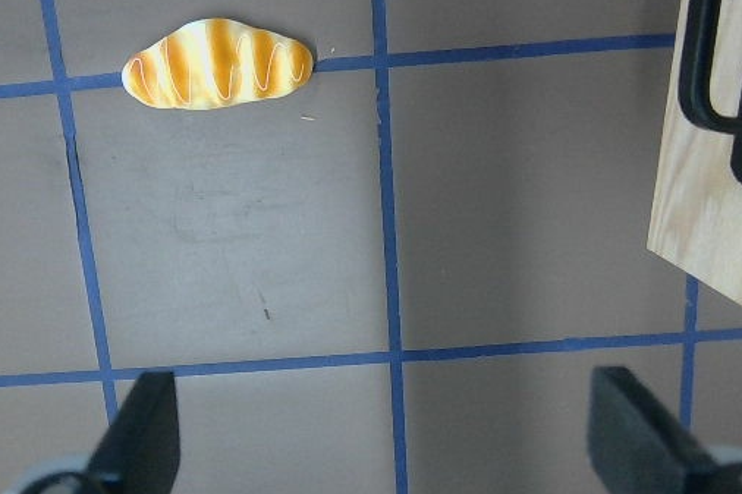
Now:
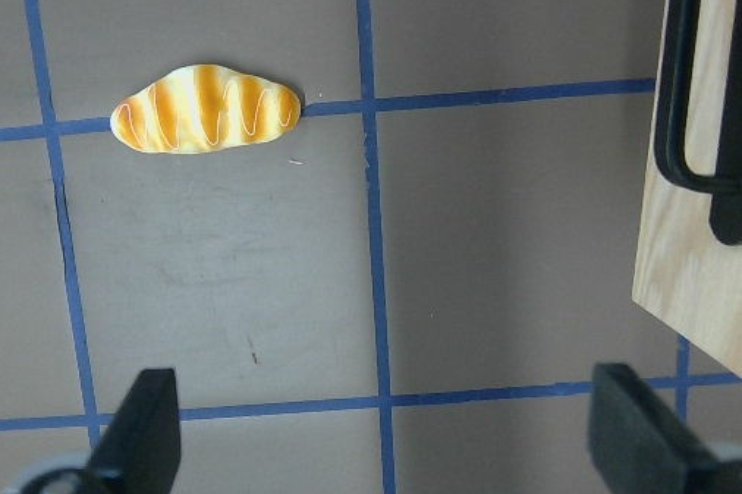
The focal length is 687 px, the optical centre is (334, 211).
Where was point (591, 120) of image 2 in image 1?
[604, 76]
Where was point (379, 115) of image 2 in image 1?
[391, 70]
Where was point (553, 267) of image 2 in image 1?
[564, 223]
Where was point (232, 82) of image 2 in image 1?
[244, 37]
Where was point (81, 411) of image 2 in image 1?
[95, 366]
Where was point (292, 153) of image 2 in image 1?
[304, 109]
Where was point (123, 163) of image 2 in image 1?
[135, 119]
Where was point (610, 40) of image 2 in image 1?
out of view
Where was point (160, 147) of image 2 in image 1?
[172, 102]
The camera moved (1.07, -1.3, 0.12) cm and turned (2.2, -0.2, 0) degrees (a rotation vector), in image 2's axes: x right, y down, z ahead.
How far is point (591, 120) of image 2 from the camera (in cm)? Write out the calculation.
Same point in image 1: (604, 76)
Lens distortion: small
Corrected for the turn = (604, 76) rotated by (-2.2, 0.2, 0) degrees = (605, 103)
Parallax in y = 103 - 120 = -17 px
Pixels from centre = 103 - 211 = -108 px
Depth = (focal length · move down - pixels from centre · move ahead) / parallax = (687 · (-1.3) - (-108) · 0.12) / (-17) = (-893.1 - (-12.96)) / (-17) = -880.14 / (-17) = 51.8 cm
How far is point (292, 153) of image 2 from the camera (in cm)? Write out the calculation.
Same point in image 1: (304, 109)
Lens distortion: small
Corrected for the turn = (304, 109) rotated by (-2.2, 0.2, 0) degrees = (307, 136)
Parallax in y = 136 - 153 = -17 px
Pixels from centre = 136 - 211 = -75 px
Depth = (focal length · move down - pixels from centre · move ahead) / parallax = (687 · (-1.3) - (-75) · 0.12) / (-17) = (-893.1 - (-9)) / (-17) = -884.1 / (-17) = 52.0 cm
